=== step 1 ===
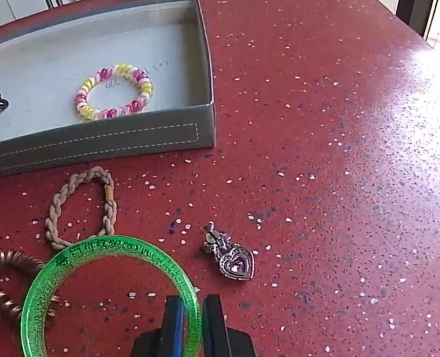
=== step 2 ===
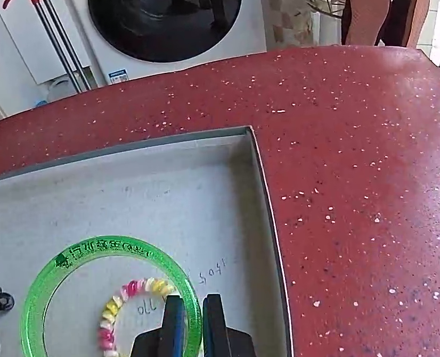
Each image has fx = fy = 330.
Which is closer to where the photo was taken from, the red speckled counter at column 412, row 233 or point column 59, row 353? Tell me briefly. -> Point column 59, row 353 is in front.
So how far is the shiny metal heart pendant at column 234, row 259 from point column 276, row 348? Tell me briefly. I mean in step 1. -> About 2.0 inches, straight-line.
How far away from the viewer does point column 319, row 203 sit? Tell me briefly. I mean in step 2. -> Around 9.2 inches.
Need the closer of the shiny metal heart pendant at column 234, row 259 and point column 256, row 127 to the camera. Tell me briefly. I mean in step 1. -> The shiny metal heart pendant at column 234, row 259 is nearer.
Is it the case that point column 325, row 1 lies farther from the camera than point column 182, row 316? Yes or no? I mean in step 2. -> yes
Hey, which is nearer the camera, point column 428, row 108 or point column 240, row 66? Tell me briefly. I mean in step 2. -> It looks like point column 428, row 108 is nearer.
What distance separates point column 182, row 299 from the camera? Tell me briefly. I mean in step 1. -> Point column 182, row 299 sits about 4.6 inches away.
